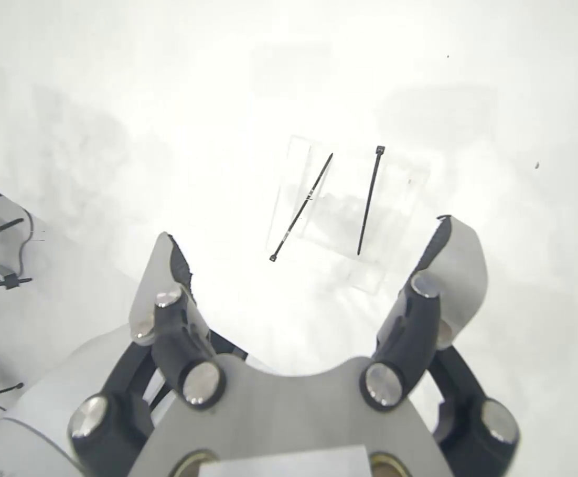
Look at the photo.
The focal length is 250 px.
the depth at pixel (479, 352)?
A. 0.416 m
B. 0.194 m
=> B
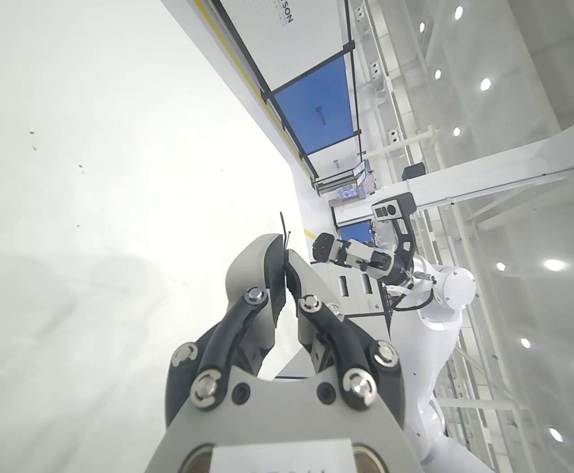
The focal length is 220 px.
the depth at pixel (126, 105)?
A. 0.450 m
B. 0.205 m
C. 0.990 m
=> B
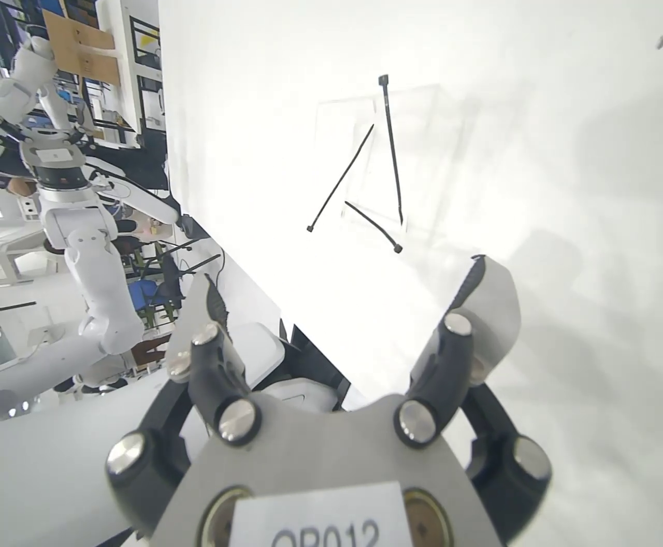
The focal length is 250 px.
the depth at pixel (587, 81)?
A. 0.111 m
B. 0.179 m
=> A
